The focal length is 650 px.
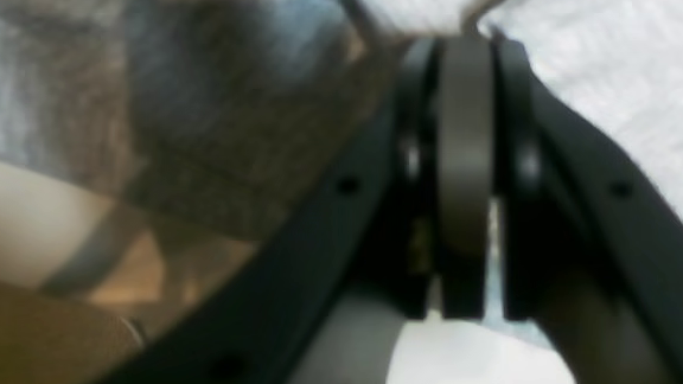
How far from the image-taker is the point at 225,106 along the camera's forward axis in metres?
0.136

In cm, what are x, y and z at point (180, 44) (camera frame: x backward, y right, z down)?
(-13.4, -3.0, -2.9)

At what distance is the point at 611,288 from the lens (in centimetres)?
6.8

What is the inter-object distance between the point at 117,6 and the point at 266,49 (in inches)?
1.10

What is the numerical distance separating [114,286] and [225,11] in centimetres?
7.0

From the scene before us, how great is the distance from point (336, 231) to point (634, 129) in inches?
3.02

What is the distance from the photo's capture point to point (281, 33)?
5.17 inches

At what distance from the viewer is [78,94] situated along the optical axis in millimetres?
140

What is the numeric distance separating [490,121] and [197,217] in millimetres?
81

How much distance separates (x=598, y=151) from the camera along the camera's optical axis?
84mm

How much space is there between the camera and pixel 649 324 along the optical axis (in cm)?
5.9

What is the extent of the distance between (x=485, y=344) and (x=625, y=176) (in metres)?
0.089

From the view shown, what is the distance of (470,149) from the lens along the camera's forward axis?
84 millimetres

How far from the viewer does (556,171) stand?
0.084m

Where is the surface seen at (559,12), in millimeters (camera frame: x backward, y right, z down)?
(-105, 37, -31)

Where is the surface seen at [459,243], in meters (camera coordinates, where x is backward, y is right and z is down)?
(-0.088, 0.016, 0.007)

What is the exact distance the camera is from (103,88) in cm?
13.8
